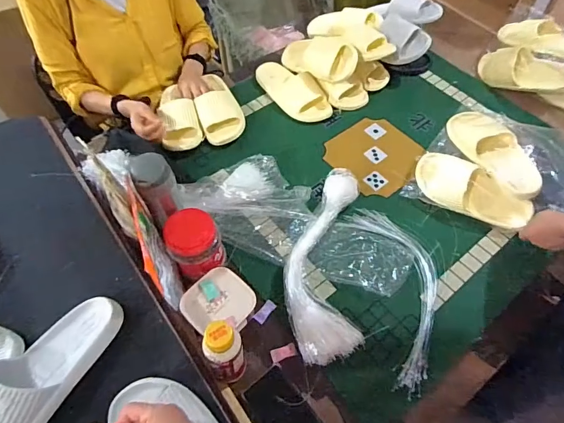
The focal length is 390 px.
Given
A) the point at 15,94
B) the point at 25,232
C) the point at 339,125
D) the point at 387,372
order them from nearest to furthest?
the point at 387,372 < the point at 25,232 < the point at 339,125 < the point at 15,94

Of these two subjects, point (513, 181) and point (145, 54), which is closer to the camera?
point (513, 181)

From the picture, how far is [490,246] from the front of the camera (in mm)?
789

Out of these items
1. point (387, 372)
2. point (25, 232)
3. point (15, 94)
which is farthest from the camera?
point (15, 94)

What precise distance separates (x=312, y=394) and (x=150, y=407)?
27.6 cm

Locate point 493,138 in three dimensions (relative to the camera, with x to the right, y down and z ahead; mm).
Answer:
(439, -152, 782)

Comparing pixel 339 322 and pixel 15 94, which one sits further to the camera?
pixel 15 94

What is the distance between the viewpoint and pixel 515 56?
1.01m

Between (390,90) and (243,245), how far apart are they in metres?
0.61

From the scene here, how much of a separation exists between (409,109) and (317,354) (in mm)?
692

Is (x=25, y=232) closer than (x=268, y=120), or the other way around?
(x=25, y=232)

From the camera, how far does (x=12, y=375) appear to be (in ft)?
1.83

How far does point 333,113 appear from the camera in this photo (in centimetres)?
102.3

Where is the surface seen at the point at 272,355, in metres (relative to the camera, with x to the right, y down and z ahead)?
(-0.015, 0.255, 0.692)

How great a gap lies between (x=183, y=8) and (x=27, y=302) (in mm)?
852

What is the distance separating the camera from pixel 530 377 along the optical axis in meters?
1.19

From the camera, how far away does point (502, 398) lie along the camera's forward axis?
46.37 inches

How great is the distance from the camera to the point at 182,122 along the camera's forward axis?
3.190 ft

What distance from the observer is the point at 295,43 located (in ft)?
3.68

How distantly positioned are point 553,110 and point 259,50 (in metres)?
0.93

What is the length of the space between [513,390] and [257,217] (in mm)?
1009

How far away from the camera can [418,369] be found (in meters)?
0.66

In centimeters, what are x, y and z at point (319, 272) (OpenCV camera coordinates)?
(7.6, 12.3, 77.9)
